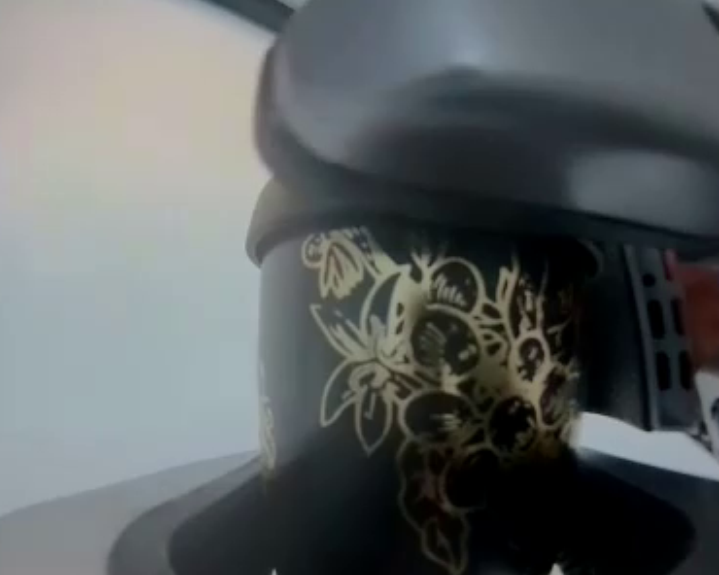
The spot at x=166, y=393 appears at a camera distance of sixty-one centimetres.
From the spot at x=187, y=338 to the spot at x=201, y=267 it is seventeen centimetres.
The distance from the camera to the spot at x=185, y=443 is sixty-two centimetres.
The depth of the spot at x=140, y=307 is fifty-nine centimetres.
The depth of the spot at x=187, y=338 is sixty-five centimetres.
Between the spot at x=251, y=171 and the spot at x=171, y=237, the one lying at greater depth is the spot at x=251, y=171.
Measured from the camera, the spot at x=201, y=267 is sixty-eight centimetres away.
